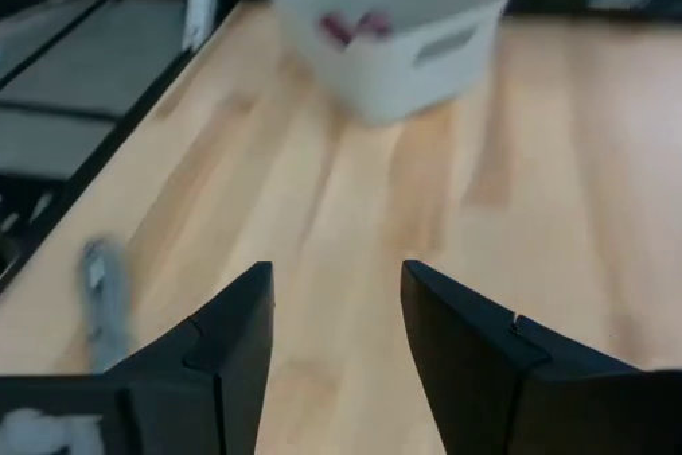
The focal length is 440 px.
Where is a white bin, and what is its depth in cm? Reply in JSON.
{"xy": [396, 73], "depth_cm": 32.9}
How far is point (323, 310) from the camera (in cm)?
26.1
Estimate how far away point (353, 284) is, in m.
0.272
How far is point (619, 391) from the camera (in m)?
0.046
